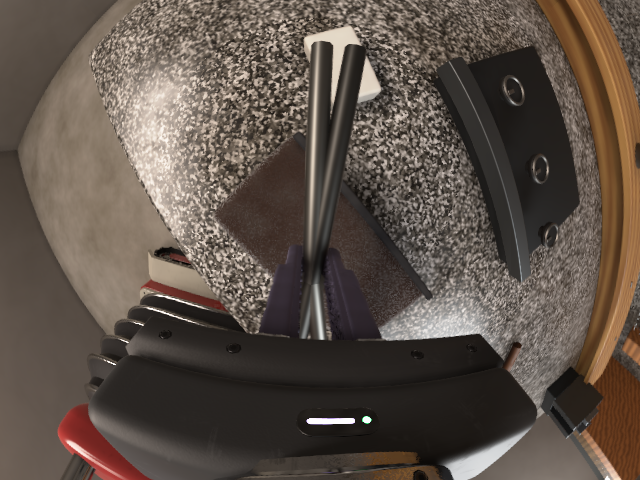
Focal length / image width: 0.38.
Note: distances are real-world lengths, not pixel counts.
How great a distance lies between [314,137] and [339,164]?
25 mm

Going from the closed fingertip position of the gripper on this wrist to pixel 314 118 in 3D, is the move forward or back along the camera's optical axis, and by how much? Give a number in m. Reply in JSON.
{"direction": "back", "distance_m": 0.060}

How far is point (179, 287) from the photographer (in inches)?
30.84

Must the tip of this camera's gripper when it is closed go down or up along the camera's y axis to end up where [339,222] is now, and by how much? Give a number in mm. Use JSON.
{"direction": "up", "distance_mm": 36}

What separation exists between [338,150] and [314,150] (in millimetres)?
16

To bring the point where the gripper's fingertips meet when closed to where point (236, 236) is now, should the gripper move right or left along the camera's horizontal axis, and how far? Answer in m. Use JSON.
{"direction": "left", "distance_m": 0.091}

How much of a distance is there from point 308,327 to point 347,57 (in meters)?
0.217

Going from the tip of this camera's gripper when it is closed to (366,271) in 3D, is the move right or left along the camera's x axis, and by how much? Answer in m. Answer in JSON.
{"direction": "right", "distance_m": 0.062}

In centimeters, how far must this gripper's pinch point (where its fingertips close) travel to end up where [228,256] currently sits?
21.7

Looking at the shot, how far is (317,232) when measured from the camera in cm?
17.3

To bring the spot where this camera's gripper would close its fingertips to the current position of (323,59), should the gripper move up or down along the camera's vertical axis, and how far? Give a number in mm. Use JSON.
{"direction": "up", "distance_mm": 138}

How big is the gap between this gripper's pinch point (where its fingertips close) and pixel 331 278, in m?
0.057

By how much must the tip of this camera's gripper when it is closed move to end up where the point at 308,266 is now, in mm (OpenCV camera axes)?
(-3, 3, -25)

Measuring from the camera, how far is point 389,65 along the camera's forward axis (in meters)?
0.294

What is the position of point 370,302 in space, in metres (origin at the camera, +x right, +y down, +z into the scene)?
(0.065, 0.081, 0.304)

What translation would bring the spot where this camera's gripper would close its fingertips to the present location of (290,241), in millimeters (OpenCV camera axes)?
(-28, -15, 68)

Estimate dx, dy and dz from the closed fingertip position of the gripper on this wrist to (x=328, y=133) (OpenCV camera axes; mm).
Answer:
(12, -89, -52)

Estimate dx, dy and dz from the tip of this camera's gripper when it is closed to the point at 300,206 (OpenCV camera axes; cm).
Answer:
(-1.5, -5.3, 5.7)

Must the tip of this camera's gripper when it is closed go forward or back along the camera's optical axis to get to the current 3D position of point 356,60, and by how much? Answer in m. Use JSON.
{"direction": "back", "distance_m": 0.075}

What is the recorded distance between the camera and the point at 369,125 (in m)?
0.322
